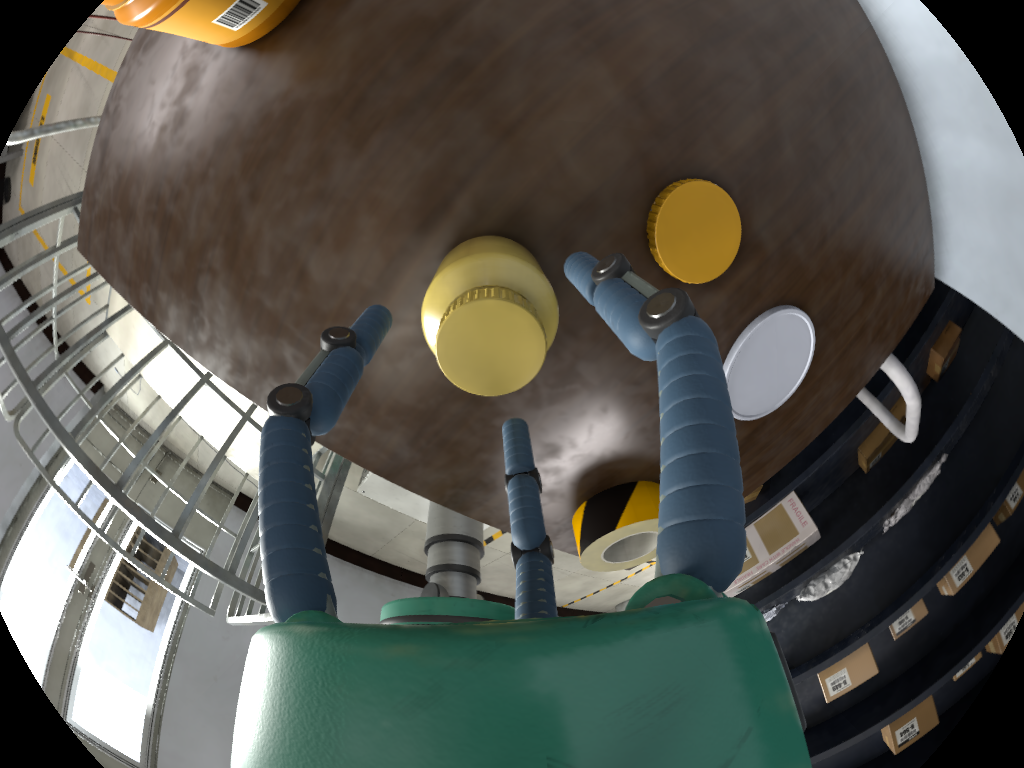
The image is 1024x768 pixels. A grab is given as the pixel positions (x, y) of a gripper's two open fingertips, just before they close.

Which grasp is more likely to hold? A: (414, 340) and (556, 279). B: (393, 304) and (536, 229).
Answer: A

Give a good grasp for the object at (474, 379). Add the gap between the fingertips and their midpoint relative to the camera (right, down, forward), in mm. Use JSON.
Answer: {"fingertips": [[411, 316], [569, 313]], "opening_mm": 90, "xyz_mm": [-12, -39, 186]}

